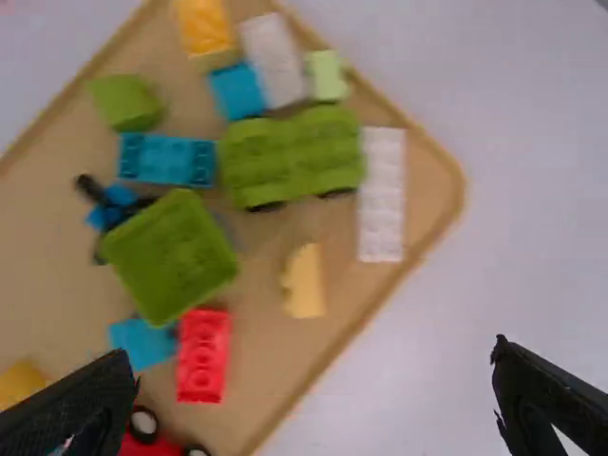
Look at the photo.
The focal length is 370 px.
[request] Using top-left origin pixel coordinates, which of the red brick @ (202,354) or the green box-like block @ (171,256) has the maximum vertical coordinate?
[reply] the red brick
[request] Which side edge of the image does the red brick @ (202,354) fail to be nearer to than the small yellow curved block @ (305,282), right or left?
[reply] right
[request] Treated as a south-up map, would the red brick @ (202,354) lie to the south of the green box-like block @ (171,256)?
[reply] no
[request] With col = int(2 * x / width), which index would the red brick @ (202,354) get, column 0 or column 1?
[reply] column 0
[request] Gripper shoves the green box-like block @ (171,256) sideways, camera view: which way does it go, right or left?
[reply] left
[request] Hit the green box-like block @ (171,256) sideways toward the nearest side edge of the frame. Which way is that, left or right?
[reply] left
